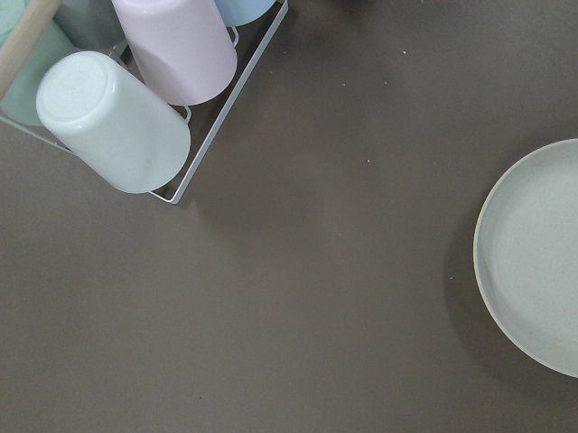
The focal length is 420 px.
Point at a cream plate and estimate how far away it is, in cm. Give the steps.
Position in the image: (533, 262)
Endpoints: (525, 155), (525, 354)
Span in the image = 354 - 155 = 199 px
Real span ~ 16.2 cm
Distance from the camera = focal length * real span / span in the image = 420 * 16.2 / 199 = 34.2 cm
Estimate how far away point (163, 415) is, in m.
0.38
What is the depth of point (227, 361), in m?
0.38
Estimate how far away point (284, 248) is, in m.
0.39
